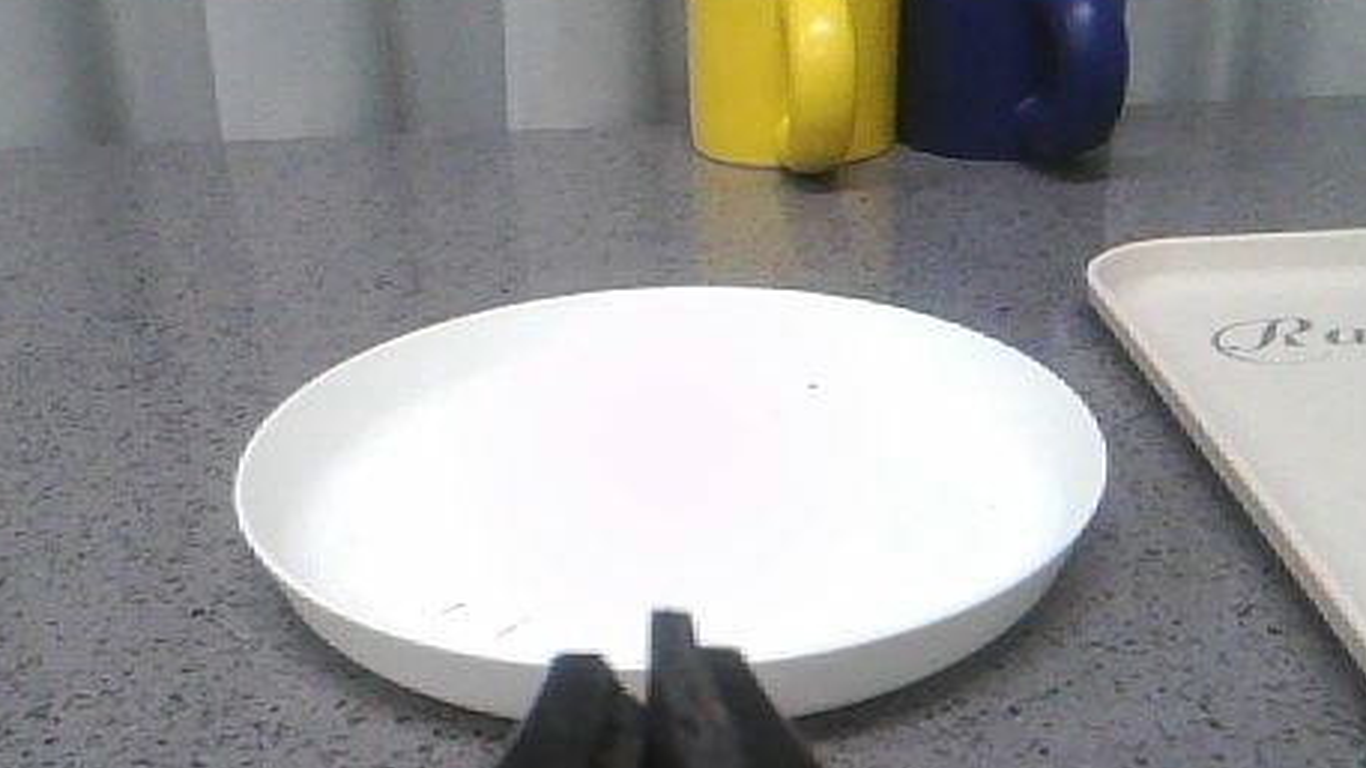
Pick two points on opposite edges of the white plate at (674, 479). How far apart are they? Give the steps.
Physical size: about 17.3 cm
Opposite edges: (234, 507), (1104, 498)
Apparent size = sqrt((1104 - 234)^2 + (507 - 498)^2) = 870 px
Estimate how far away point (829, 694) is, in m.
0.252
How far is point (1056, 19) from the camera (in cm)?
53.7
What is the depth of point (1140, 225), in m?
0.503
